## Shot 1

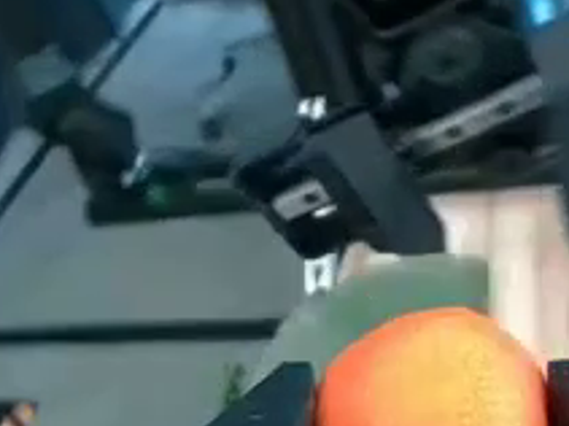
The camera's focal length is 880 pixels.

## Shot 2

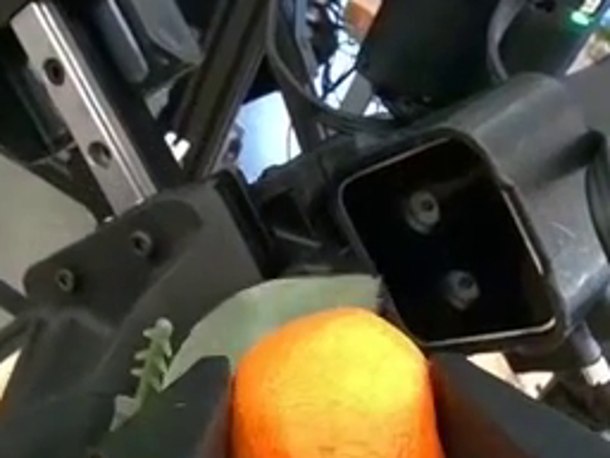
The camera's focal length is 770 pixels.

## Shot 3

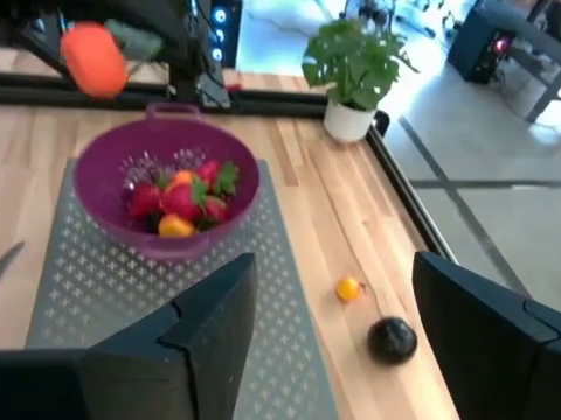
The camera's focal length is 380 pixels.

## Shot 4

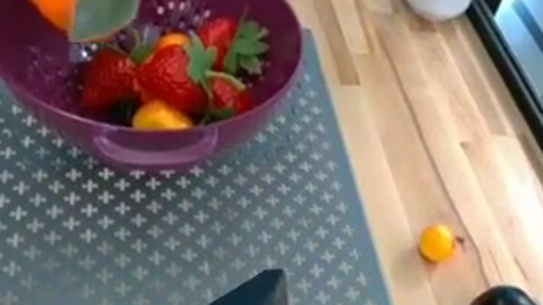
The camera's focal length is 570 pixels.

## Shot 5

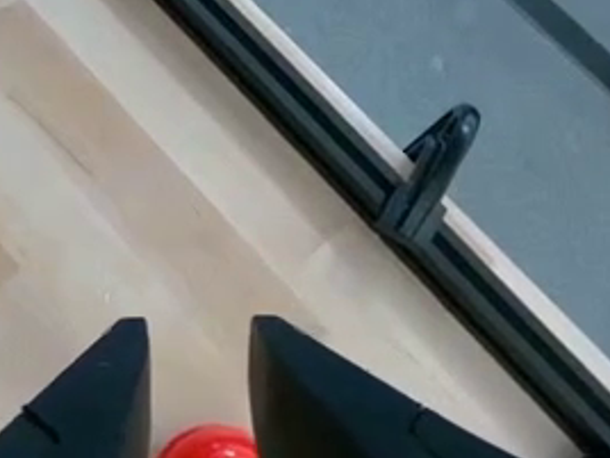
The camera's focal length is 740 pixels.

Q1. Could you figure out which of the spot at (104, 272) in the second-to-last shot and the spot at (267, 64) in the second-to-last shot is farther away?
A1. the spot at (267, 64) in the second-to-last shot

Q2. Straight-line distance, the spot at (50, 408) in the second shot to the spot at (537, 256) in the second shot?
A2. 0.10m

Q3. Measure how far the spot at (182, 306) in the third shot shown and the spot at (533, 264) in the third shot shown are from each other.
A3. 2.24m

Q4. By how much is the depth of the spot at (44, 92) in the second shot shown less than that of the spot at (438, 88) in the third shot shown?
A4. 2.87m

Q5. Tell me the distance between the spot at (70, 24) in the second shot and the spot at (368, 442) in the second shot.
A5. 0.12m

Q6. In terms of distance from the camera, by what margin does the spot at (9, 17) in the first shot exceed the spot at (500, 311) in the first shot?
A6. 2.32m

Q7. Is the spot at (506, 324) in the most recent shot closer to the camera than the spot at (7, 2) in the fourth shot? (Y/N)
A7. N

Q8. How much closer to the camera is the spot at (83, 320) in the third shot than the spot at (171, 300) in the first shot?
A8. 1.89m

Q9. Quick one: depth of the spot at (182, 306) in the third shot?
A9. 0.08m

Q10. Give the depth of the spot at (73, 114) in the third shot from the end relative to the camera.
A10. 0.68m

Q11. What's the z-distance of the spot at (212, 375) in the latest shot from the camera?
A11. 0.32m

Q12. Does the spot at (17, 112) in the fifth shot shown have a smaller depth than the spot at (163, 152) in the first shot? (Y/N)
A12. Y

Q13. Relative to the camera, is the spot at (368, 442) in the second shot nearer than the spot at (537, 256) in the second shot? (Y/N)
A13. Y

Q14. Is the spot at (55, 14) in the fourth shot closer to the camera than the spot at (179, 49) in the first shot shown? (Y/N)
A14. Y

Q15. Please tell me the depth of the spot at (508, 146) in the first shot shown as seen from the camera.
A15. 0.31m

